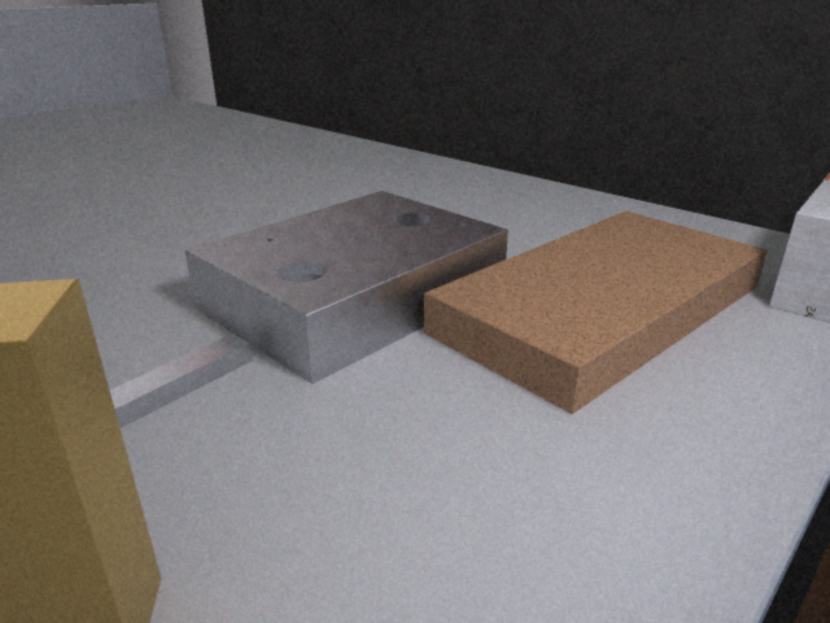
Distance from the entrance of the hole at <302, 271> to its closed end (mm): 9 mm
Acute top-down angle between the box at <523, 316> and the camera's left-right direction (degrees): 42 deg
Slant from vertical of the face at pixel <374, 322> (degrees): 0 deg
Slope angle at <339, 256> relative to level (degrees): 0 deg
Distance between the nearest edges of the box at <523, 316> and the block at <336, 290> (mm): 8 mm
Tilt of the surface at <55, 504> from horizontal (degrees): 90 deg
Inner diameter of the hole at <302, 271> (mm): 34 mm
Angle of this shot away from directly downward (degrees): 62 deg
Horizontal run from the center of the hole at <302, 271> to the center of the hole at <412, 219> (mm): 128 mm
